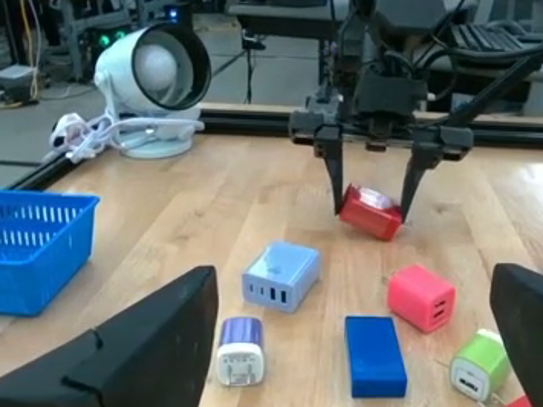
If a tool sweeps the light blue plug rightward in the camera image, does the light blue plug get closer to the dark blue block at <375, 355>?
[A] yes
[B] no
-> A
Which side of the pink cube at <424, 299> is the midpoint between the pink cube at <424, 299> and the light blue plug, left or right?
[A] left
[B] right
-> A
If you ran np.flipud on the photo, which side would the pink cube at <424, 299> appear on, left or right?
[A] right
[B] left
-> A
